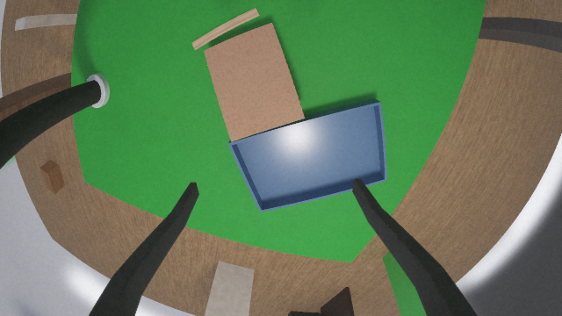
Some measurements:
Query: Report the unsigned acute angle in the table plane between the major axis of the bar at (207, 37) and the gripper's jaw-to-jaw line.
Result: 24 deg
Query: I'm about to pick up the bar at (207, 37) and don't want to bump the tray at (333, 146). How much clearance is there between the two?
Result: 20 cm
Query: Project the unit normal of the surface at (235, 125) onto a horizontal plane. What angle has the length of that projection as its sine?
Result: 17 deg
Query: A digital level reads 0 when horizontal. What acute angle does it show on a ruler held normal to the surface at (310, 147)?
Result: 90 deg
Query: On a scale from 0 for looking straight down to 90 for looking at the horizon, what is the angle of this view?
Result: 28 deg
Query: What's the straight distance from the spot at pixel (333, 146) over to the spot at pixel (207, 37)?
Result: 34 cm
